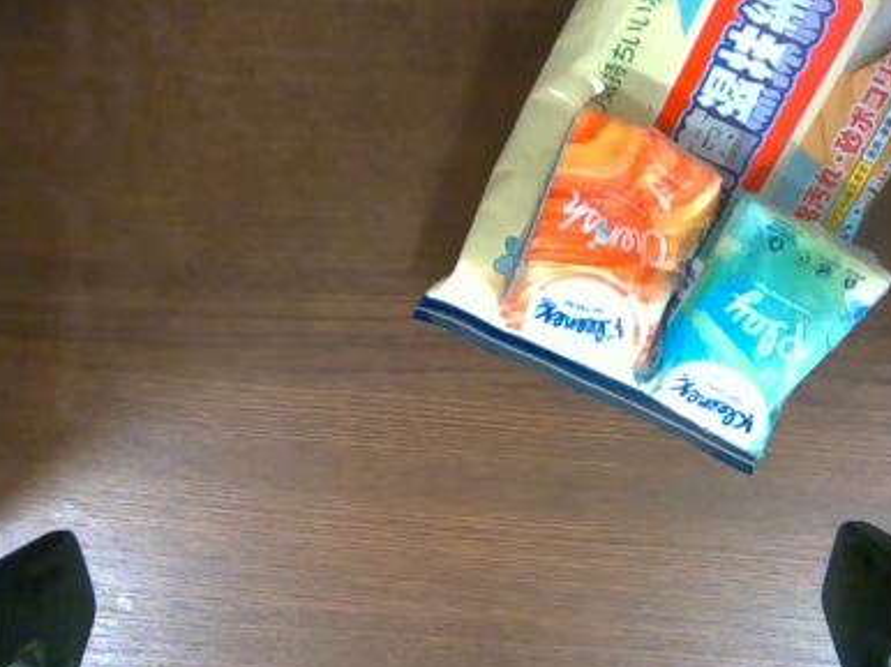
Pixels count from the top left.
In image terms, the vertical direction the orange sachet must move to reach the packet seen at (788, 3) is up.
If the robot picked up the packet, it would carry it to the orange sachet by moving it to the left in the frame.
